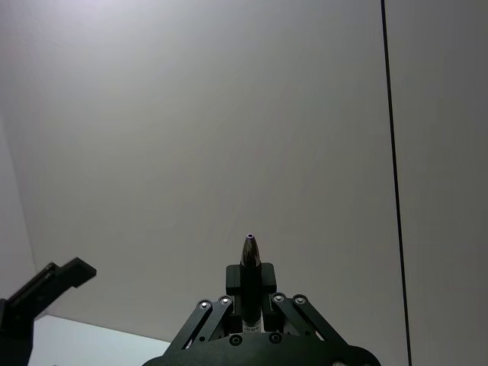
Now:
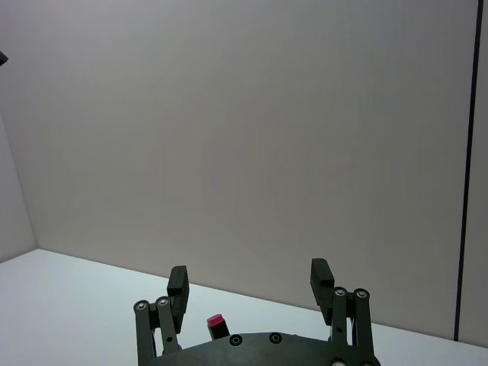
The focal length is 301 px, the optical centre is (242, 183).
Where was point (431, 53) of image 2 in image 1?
[366, 173]
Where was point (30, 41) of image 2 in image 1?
[51, 141]
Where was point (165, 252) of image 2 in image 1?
[167, 320]
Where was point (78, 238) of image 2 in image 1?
[87, 306]
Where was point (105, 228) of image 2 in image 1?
[113, 297]
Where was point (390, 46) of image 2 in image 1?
[337, 166]
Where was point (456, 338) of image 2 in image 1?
out of view
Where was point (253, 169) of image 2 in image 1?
[240, 252]
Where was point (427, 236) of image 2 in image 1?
[380, 308]
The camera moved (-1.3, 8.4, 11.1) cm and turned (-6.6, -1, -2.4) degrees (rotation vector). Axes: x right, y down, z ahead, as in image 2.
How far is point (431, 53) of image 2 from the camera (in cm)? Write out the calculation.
Same point in image 1: (366, 173)
Lens distortion: small
Without the rotation = (366, 173) rotated by (6.6, 1, 2.4) degrees = (374, 143)
Shift in y = 143 - 53 = 90 px
Pixels from centre = 143 - 183 = -40 px
Depth = (focal length × move down - pixels from centre × move ahead) / shift = (301 × 8.4 - (-40) × 11.1) / 90 = (2528.4 - (-444)) / 90 = 2972.4 / 90 = 33.0 cm
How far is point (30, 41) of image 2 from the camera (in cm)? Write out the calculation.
Same point in image 1: (51, 141)
Lens distortion: small
Without the rotation = (51, 141) rotated by (6.6, 1, 2.4) degrees = (56, 98)
Shift in y = 98 - 41 = 57 px
Pixels from centre = 98 - 183 = -85 px
Depth = (focal length × move down - pixels from centre × move ahead) / shift = (301 × 8.4 - (-85) × 11.1) / 57 = (2528.4 - (-943.5)) / 57 = 3471.9 / 57 = 60.9 cm
